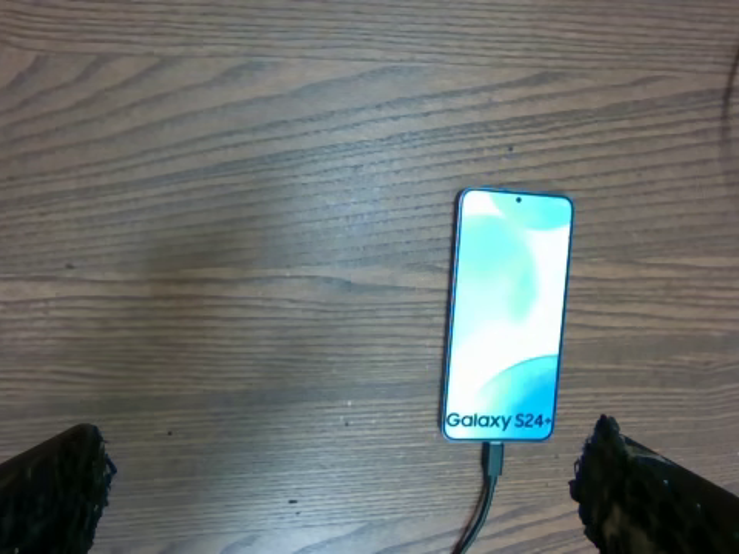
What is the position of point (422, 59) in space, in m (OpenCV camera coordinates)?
(0.032, -0.131, 0.302)

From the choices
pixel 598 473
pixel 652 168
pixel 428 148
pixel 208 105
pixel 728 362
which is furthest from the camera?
pixel 728 362

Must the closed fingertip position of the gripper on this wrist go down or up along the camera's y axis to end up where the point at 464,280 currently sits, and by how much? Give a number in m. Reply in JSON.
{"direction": "up", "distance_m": 0.032}

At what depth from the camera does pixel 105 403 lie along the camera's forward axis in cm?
28.1

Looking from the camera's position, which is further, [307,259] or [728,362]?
[728,362]

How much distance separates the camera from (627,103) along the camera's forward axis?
329 mm

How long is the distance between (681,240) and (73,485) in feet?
1.226

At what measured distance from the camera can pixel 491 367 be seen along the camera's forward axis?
0.316 m

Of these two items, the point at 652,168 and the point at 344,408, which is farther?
the point at 652,168

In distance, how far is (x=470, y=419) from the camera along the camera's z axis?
31.6 centimetres

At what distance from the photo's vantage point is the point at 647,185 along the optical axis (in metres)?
0.335

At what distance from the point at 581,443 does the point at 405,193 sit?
0.677 feet

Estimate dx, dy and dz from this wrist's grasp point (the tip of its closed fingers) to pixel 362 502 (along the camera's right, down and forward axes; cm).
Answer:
(0.0, 10.8, 21.9)

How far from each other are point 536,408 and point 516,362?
3.4cm

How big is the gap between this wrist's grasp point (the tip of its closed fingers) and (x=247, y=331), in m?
0.210

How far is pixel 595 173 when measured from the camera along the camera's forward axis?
328 millimetres

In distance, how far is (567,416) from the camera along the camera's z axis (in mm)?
337

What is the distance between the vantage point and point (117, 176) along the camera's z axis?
0.900 feet

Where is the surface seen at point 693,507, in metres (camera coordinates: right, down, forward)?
(0.044, 0.031, 0.069)

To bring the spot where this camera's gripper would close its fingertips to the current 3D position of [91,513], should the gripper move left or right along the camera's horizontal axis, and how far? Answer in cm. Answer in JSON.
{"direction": "left", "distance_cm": 4.7}

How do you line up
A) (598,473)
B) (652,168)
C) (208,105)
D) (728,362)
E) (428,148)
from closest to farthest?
1. (598,473)
2. (208,105)
3. (428,148)
4. (652,168)
5. (728,362)

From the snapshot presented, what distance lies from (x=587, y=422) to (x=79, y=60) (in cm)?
38.2

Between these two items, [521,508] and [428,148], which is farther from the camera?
[521,508]

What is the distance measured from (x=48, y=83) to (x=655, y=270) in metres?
0.388

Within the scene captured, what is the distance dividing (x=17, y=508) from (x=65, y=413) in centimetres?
24.6

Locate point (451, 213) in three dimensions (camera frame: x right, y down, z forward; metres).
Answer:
(0.051, -0.039, 0.311)

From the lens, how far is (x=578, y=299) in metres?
0.332
